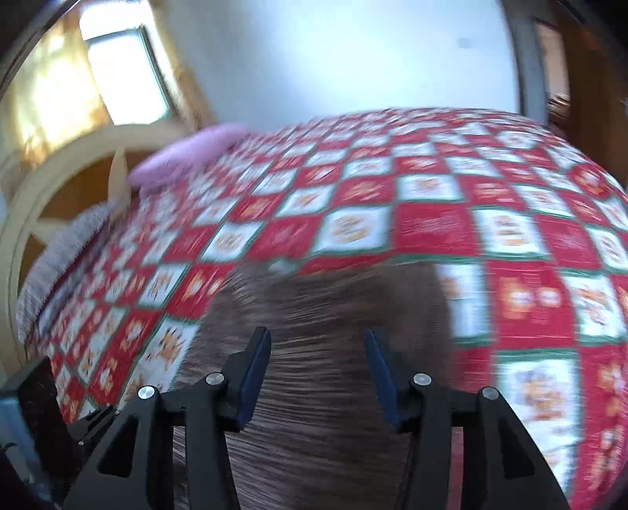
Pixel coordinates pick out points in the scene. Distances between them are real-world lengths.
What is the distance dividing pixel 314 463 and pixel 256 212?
37.0 cm

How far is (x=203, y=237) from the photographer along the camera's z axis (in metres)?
0.38

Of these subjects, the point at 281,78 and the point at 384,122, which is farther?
the point at 281,78

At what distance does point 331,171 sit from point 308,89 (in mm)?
1545

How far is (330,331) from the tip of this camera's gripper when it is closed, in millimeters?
45

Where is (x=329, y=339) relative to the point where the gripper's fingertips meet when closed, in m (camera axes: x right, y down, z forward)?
(0.008, 0.013, 0.039)

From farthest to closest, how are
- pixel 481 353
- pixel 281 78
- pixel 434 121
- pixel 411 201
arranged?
pixel 281 78 → pixel 434 121 → pixel 411 201 → pixel 481 353

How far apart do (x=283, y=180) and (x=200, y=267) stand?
250 millimetres

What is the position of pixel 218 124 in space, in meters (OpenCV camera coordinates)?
(-0.718, -1.072, 1.432)

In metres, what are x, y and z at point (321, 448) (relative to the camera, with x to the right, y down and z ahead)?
(0.003, 0.108, 0.117)

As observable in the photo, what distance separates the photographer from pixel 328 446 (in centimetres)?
11.7

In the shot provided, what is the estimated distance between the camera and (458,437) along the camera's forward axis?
0.10m

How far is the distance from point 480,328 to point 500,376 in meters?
0.04

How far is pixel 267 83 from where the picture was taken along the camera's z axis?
1424mm

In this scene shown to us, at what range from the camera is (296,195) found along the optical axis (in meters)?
0.40

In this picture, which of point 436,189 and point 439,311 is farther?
point 436,189

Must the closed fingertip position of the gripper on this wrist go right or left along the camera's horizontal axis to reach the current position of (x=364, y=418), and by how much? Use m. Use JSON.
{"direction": "right", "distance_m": 0.027}

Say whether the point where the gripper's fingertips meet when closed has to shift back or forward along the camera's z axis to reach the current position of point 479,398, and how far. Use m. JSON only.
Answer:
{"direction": "back", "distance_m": 0.071}

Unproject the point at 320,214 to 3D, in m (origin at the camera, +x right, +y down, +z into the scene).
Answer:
(0.006, -0.076, 0.324)

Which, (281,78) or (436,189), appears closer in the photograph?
(436,189)

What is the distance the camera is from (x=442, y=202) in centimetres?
26.3

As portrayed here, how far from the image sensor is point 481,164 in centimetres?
31.8

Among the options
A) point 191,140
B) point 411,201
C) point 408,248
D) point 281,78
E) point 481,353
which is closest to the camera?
point 481,353

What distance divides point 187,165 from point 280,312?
89.8 centimetres

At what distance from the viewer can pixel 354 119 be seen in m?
0.80

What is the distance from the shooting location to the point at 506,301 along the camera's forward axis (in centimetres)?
15.4

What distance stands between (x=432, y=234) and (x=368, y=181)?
0.543 ft
